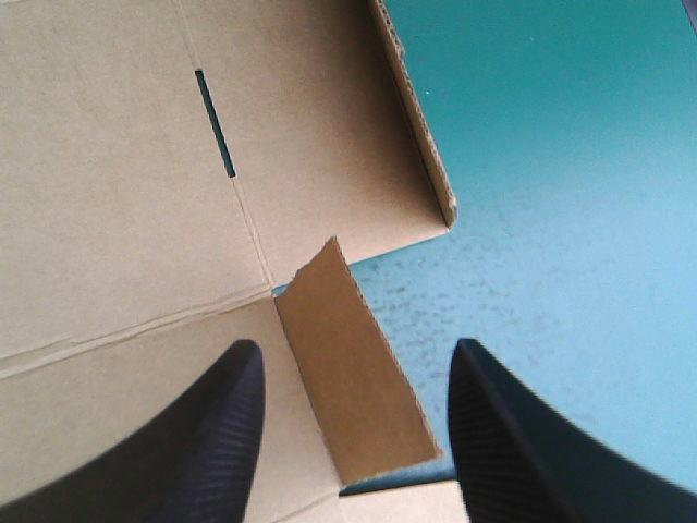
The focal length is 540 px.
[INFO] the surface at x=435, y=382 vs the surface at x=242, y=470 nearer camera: surface at x=242, y=470
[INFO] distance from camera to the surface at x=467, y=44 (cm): 34
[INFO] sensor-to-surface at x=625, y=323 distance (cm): 33
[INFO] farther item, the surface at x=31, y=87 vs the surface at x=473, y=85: surface at x=473, y=85
